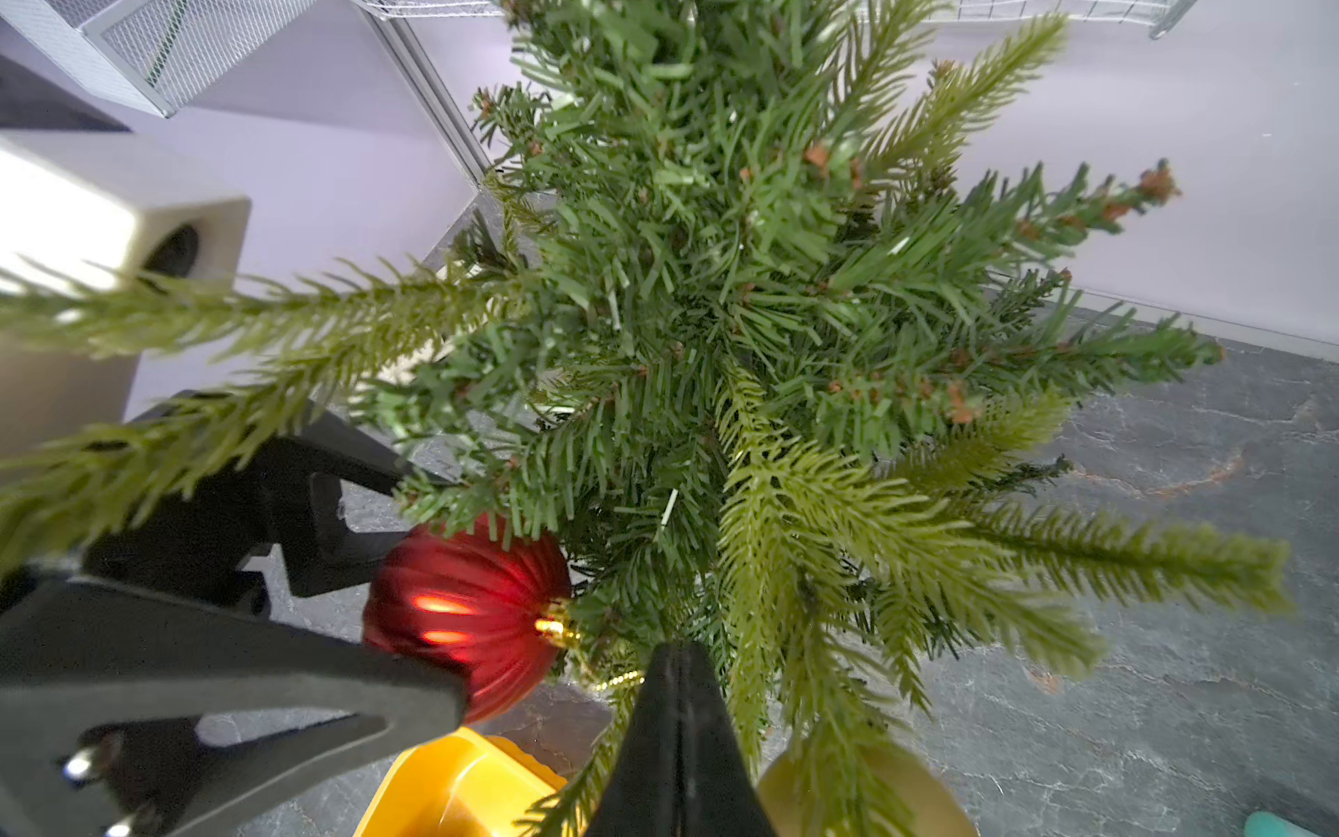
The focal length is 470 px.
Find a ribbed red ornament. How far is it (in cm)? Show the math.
Pixel: (464, 601)
Opposite edges: (401, 543), (551, 665)
Apparent size = √((551 − 401)² + (665 − 543)²) = 193 px
True size ≈ 5.2 cm
Depth = focal length × true size ÷ apparent size = 470 × 5.2 ÷ 193 = 12.7 cm
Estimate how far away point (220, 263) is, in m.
0.102
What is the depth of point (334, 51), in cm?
56.7
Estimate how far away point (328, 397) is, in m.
0.088
